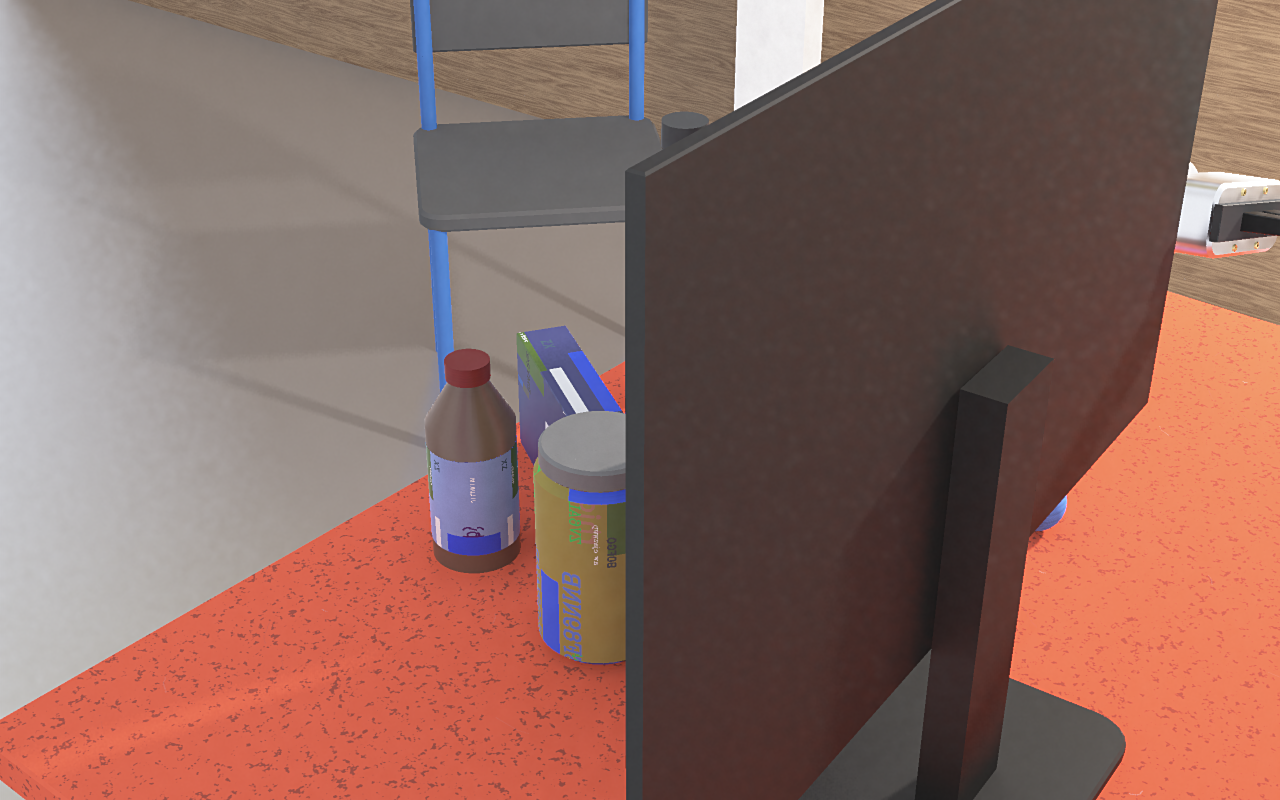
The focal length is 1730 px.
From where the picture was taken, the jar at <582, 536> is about 103.8 cm away.
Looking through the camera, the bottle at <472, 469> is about 113.5 cm away.
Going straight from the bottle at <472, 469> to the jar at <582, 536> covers 12.9 cm.
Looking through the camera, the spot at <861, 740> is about 101.7 cm away.
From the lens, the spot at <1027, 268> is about 86.9 cm away.
